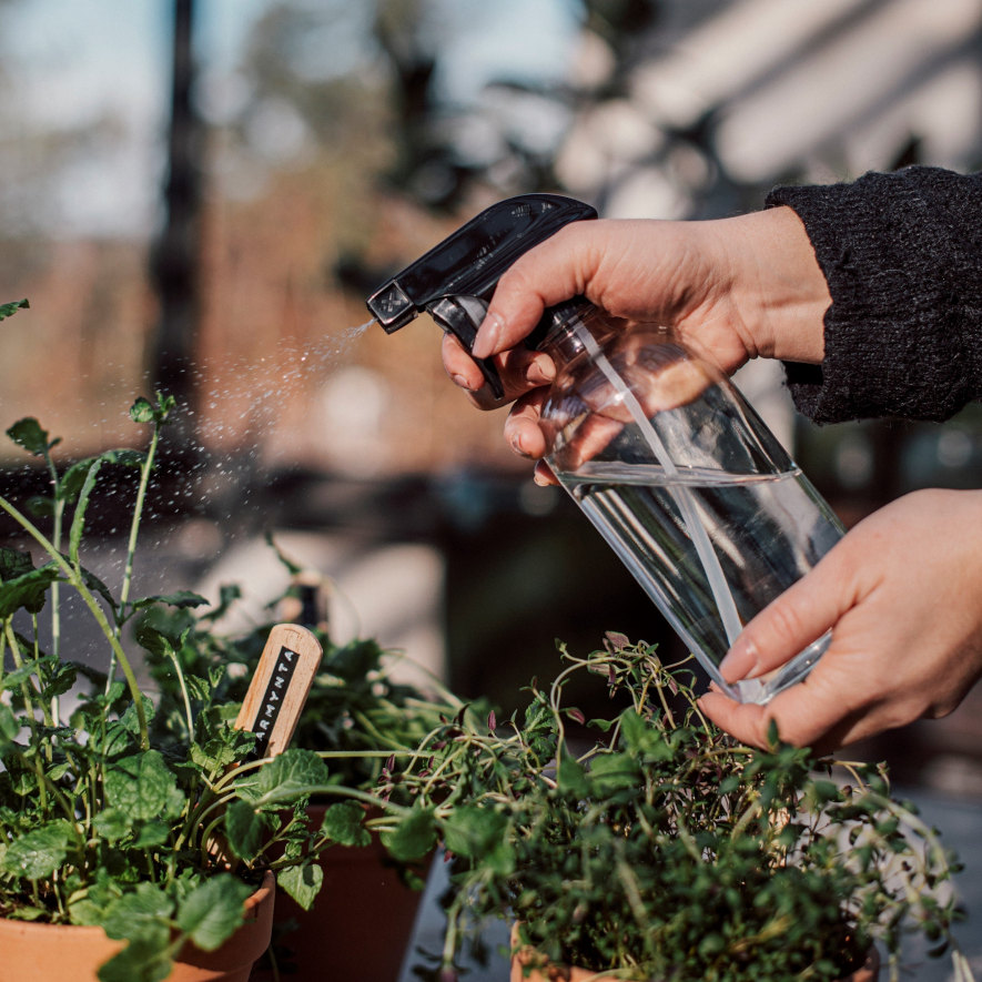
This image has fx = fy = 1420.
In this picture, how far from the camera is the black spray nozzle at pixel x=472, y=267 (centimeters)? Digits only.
57.0
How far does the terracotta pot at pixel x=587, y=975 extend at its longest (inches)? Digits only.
4.4
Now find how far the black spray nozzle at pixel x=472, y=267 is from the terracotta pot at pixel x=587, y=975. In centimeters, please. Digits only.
27.5
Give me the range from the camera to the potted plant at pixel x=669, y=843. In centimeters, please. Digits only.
45.3
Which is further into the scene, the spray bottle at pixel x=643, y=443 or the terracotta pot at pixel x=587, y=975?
spray bottle
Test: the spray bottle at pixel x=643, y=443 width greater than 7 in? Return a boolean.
false
